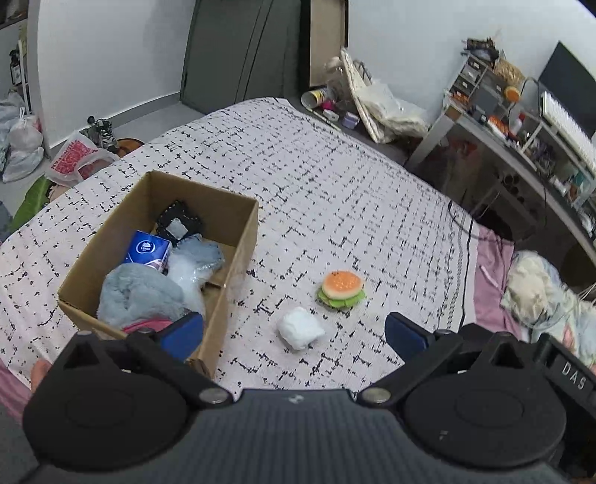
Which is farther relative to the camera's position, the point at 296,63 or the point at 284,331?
the point at 296,63

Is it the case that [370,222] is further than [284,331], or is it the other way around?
[370,222]

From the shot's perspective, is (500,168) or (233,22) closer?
(500,168)

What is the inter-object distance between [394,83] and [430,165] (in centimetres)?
37.6

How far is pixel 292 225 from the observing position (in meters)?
0.43

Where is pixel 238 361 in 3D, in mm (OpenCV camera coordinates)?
(-62, 124, 281)

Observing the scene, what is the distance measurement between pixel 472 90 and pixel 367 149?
0.51 m

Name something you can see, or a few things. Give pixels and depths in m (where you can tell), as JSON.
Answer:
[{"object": "plush burger", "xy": [341, 288], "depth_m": 0.339}, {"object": "open cardboard box", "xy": [238, 242]}, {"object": "grey-blue plush", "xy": [138, 294], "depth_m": 0.226}, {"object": "blue tissue pack", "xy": [147, 251], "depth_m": 0.303}, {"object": "white soft wad", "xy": [300, 327], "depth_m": 0.289}, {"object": "cluttered desk", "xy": [521, 130]}]

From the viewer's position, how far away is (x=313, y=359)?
303 mm

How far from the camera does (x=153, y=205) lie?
338mm

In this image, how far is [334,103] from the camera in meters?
0.86

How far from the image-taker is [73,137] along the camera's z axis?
0.85 metres

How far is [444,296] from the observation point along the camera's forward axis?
42.3 cm

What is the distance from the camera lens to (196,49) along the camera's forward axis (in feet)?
4.03

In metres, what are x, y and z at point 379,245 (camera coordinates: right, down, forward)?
(0.144, -0.005, 0.456)

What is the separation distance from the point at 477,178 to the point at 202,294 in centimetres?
100.0

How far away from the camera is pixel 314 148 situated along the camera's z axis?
23.98 inches

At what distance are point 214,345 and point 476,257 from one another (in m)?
0.59
